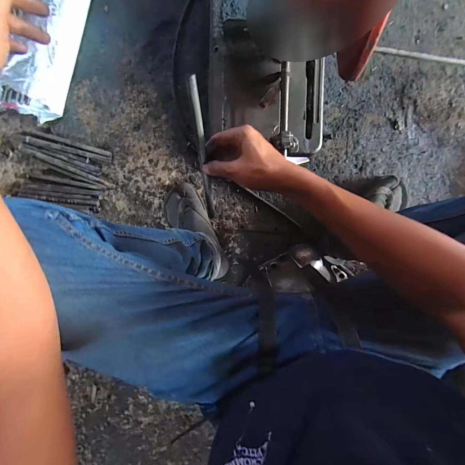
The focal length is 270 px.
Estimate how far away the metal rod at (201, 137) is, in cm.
38.2
